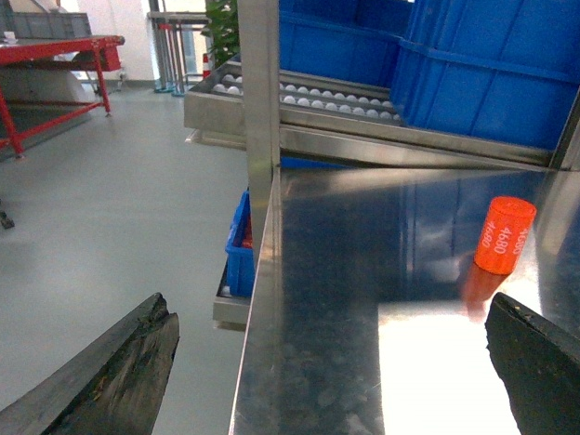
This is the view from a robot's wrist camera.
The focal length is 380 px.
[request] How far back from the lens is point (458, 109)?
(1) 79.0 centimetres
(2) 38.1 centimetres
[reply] 1
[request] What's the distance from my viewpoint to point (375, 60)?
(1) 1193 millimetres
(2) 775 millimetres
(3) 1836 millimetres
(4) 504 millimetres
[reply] 1
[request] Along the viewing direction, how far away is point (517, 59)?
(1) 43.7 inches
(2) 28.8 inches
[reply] 2
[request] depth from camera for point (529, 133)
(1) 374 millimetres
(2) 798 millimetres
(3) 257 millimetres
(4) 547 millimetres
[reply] 2
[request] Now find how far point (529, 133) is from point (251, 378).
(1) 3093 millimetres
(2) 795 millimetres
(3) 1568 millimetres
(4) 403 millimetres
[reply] 2
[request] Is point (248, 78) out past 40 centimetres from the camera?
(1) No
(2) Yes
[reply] 2
